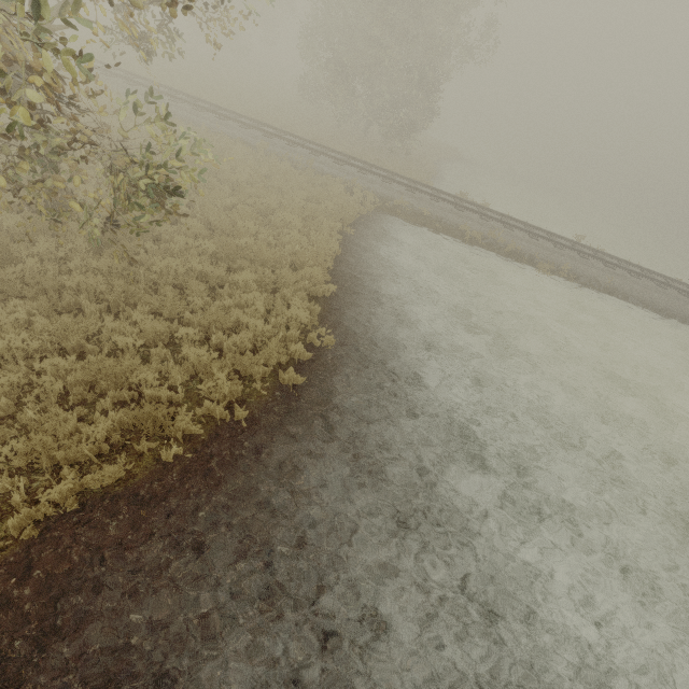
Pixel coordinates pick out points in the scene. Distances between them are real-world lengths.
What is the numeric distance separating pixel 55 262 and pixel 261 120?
19362mm

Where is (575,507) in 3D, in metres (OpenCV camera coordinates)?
(4.68, 3.30, 6.98)

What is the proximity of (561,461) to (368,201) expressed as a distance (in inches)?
545

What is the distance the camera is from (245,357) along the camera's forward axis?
6.52 meters

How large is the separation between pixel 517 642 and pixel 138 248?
10804 mm

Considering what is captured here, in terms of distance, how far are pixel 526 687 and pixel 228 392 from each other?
19.6 feet

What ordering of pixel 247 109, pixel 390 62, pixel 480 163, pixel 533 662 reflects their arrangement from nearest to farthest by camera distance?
1. pixel 533 662
2. pixel 390 62
3. pixel 247 109
4. pixel 480 163

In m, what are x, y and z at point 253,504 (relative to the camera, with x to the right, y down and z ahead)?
(-1.36, 2.39, 5.15)

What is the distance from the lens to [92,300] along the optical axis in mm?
7090

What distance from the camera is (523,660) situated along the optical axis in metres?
4.73

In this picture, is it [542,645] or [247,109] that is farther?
[247,109]

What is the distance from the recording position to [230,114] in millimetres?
20203

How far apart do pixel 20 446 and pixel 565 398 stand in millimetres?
11808

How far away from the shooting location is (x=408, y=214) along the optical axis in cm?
1720

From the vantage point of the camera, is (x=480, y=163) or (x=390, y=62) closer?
(x=390, y=62)

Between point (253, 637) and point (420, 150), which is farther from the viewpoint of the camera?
point (420, 150)

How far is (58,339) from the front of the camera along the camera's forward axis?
5953mm

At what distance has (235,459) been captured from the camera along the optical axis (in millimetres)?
5570

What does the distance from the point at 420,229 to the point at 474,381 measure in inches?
400

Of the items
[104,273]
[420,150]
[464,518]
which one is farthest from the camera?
[420,150]

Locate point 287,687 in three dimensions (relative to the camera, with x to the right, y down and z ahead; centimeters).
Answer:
(-63, 384, 386)

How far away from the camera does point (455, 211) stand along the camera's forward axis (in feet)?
59.6

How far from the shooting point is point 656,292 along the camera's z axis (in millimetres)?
17641
